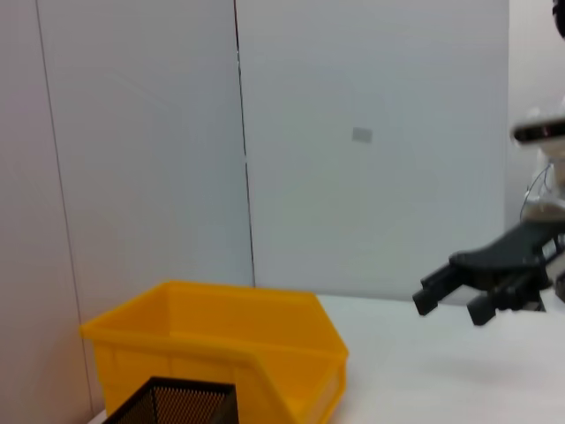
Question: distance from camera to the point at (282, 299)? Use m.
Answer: about 0.56m

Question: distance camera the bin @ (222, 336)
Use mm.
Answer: about 593mm

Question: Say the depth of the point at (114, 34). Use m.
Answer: about 0.60m

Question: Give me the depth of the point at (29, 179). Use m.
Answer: about 0.50m

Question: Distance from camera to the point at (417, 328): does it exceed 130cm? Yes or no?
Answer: no

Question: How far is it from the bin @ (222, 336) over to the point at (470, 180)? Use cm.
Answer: about 44cm

